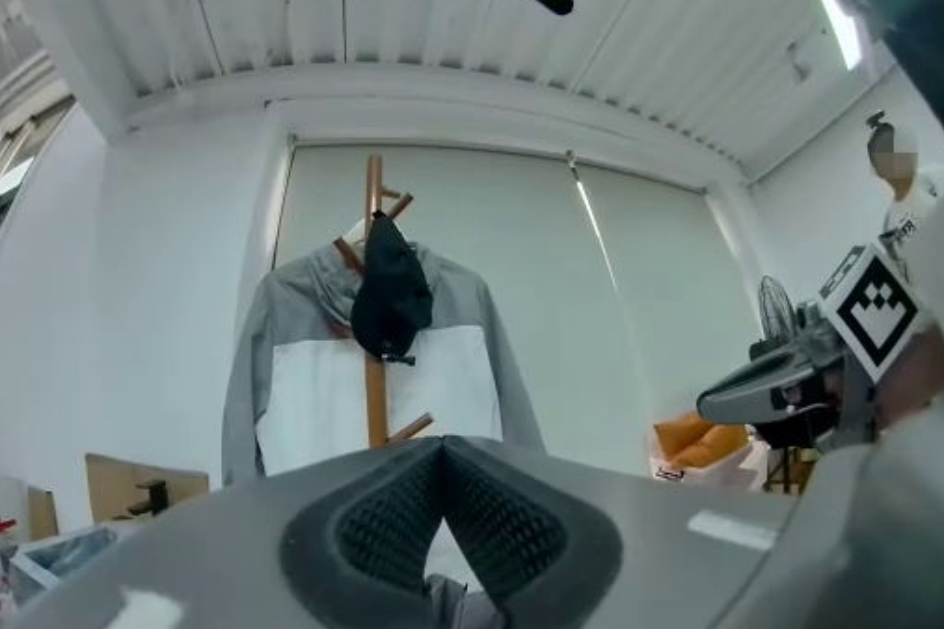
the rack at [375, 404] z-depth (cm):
42.6
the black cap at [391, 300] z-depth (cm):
42.9
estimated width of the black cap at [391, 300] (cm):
11.8
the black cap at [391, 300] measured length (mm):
189
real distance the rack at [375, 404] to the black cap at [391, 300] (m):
0.169
